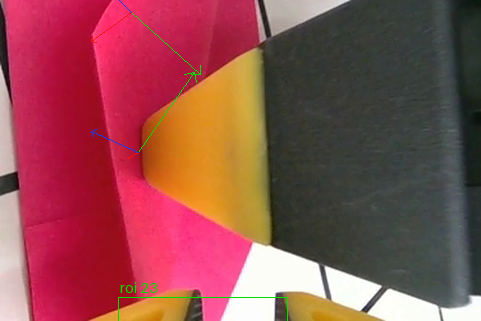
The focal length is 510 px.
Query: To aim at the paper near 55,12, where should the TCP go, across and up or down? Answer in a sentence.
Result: Aligning the claw with the paper near 55,12 in the end effector's frame takes 4.5 cm left and 4.3 cm up.
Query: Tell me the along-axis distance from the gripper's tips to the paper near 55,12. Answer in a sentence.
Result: The gripper's remaining advance to be level with the paper near 55,12 is 5.4 cm.
